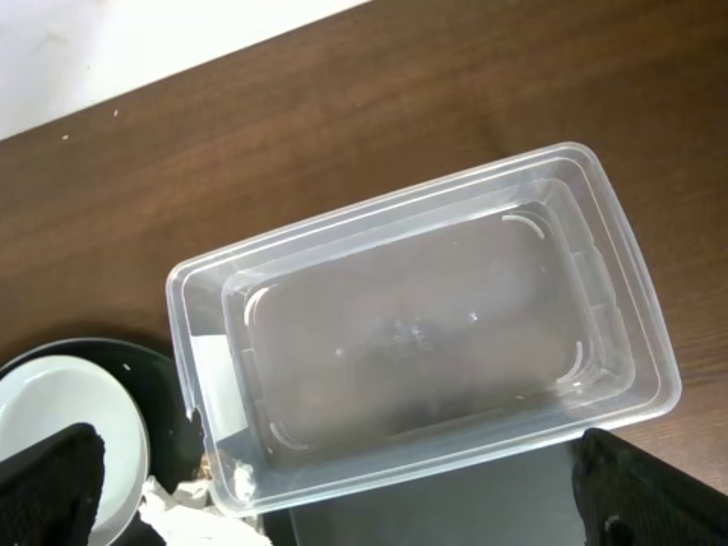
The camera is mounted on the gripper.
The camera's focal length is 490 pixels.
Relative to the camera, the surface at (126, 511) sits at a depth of 16.9 inches.
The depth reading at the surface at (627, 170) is 17.2 inches.
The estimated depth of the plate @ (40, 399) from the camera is 18.0 inches.
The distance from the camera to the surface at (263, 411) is 17.1 inches.
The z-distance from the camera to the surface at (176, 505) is 16.0 inches.
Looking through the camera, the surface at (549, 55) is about 18.0 inches away.
